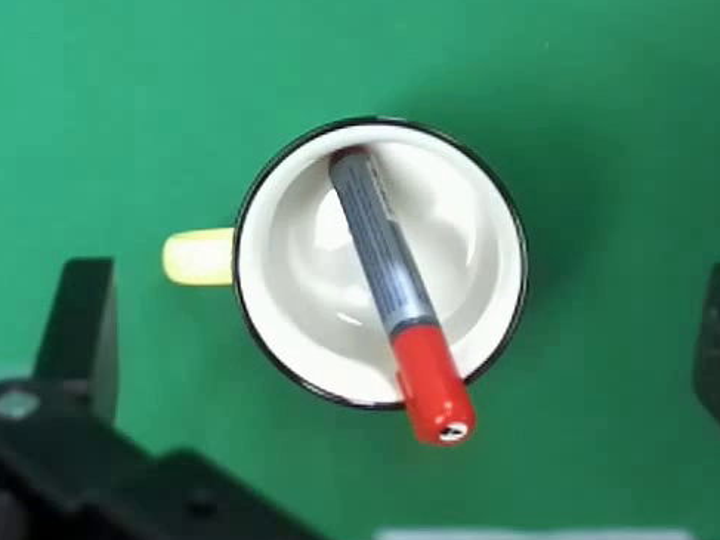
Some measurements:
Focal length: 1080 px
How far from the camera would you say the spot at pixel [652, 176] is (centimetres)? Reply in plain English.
The distance between the lens and the spot at pixel [652, 176] is 42.7 centimetres.
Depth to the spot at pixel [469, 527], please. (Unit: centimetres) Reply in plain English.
Along the camera's viewing axis, the spot at pixel [469, 527] is 45.2 centimetres out.
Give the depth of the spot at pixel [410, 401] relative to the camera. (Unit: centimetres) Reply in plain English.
The spot at pixel [410, 401] is at a depth of 34.7 centimetres.
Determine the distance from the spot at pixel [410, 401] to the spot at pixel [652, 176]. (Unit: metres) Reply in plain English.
The Euclidean distance from the spot at pixel [410, 401] to the spot at pixel [652, 176] measures 0.145 metres.
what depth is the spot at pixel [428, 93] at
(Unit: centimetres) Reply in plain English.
The distance from the camera to the spot at pixel [428, 93] is 42.8 centimetres.
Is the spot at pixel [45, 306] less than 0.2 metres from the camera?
No
